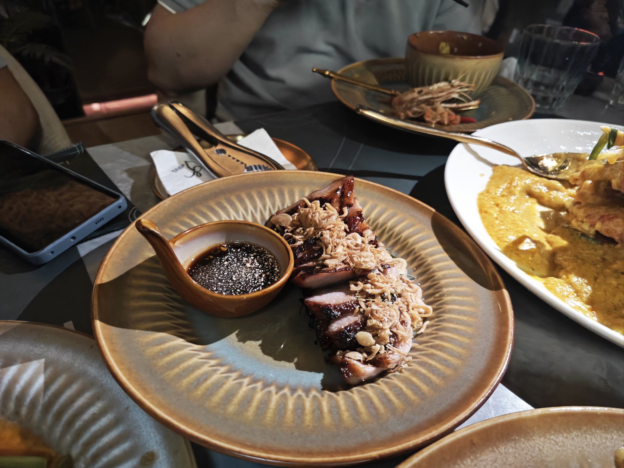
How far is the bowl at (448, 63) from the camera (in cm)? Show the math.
Edges: (405, 53), (499, 68)
True size across the view ≈ 12.7 cm
Size in pixels = √((499 - 405)² + (68 - 53)²) = 95 px
Focal length ≈ 410 px
Distance = focal length · true size / size in pixels = 410 · 12.7 / 95 = 54.8 cm
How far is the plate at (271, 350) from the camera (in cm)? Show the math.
Edges: (91, 316), (512, 316)
True size across the view ≈ 26.9 cm
Size in pixels = 512 - 91 = 421 px
Distance = focal length · true size / size in pixels = 410 · 26.9 / 421 = 26.2 cm
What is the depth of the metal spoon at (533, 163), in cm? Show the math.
Edges: (359, 113), (571, 163)
True size across the view ≈ 20.8 cm
Size in pixels = √((571 - 359)² + (163 - 113)²) = 218 px
Distance = focal length · true size / size in pixels = 410 · 20.8 / 218 = 39.1 cm
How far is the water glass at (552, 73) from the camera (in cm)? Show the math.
Edges: (554, 25), (554, 110)
True size across the view ≈ 11.0 cm
Size in pixels = 110 - 25 = 85 px
Distance = focal length · true size / size in pixels = 410 · 11.0 / 85 = 53.1 cm
